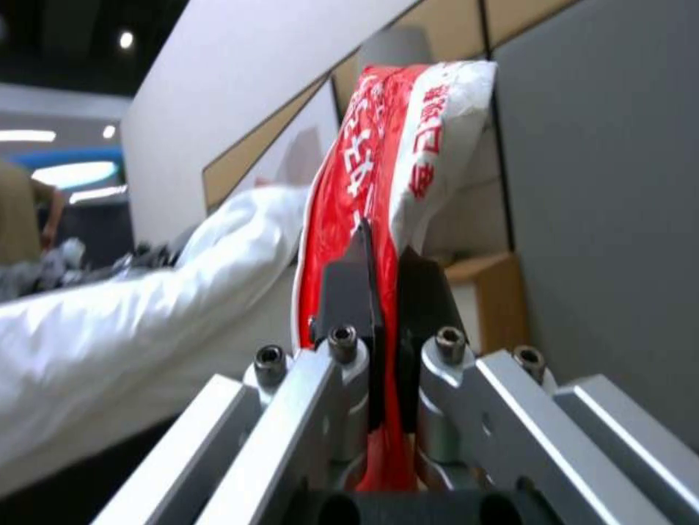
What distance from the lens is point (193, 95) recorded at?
2694mm

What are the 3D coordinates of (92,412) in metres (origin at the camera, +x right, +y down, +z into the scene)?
(-0.481, 0.210, 0.666)

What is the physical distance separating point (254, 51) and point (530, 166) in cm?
163.6

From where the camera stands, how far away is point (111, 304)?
73.0 centimetres

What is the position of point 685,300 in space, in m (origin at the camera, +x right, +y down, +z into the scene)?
(0.799, 0.068, 0.837)

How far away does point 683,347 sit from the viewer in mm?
853

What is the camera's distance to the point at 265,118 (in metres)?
2.052

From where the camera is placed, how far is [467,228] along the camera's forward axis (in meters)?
1.206

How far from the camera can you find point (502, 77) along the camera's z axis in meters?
1.060

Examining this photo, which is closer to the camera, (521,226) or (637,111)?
(637,111)

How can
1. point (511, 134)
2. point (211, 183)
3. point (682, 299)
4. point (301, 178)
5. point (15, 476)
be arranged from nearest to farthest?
point (15, 476) → point (682, 299) → point (511, 134) → point (301, 178) → point (211, 183)

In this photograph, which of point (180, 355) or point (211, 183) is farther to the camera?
point (211, 183)

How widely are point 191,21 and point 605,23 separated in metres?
2.598

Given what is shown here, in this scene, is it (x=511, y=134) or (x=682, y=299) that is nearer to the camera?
(x=682, y=299)

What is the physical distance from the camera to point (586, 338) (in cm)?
99.8

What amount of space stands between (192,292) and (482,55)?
0.967 meters

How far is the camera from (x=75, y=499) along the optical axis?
67.4cm

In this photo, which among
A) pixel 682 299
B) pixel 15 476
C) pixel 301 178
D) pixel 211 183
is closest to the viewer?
pixel 15 476

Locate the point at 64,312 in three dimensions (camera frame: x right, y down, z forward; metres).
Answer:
(-0.548, 0.072, 0.684)

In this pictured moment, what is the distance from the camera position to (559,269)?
3.357 feet

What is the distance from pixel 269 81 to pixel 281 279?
1.307 m

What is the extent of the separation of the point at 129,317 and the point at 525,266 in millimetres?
1054

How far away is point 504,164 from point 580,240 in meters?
0.269
